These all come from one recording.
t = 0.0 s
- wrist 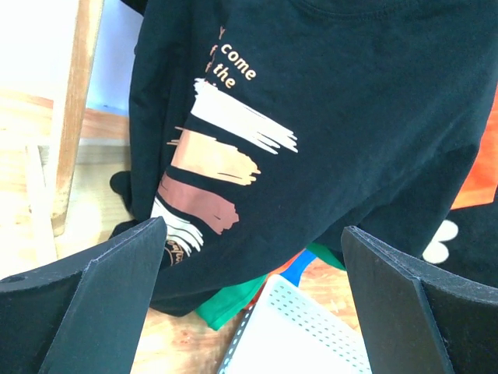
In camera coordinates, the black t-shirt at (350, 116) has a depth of 9.7 inches.
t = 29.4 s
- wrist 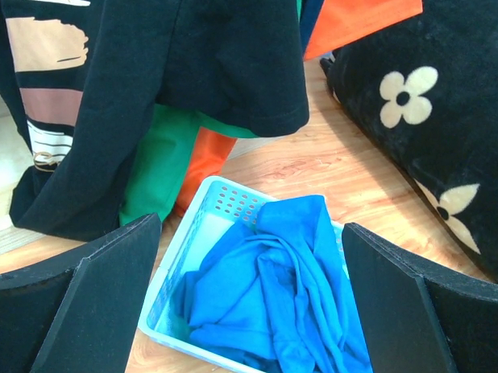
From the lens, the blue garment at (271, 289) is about 13.9 inches away.
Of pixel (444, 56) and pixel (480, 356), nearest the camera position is pixel (480, 356).
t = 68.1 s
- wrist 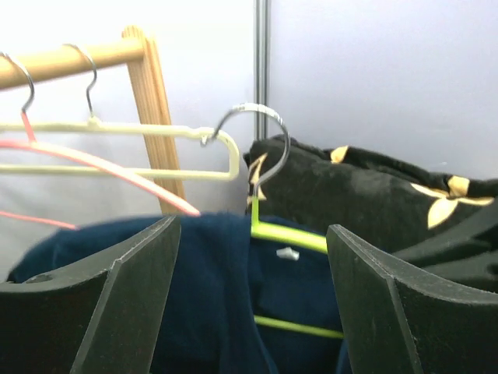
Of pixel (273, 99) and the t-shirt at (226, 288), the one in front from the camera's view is the t-shirt at (226, 288).
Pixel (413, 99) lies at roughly 24.0 inches from the camera.
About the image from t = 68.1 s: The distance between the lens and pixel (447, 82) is 22.1 inches.
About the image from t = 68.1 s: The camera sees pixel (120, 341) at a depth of 3.4 inches.
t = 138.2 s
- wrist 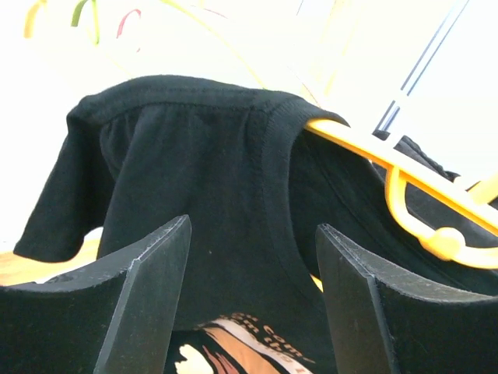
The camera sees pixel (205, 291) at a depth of 7.8 inches.
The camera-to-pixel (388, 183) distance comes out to 4.8 inches.
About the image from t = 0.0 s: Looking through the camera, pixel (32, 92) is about 20.8 inches away.
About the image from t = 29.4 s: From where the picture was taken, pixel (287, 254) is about 14.6 inches away.
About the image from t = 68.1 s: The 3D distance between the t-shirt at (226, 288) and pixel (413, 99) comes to 22.6 inches.
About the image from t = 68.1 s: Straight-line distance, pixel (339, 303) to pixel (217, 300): 5.0 inches.
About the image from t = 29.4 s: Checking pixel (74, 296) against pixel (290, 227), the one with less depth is pixel (74, 296).
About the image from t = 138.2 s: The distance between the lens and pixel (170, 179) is 6.5 inches.
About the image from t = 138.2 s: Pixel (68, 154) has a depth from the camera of 7.8 inches.
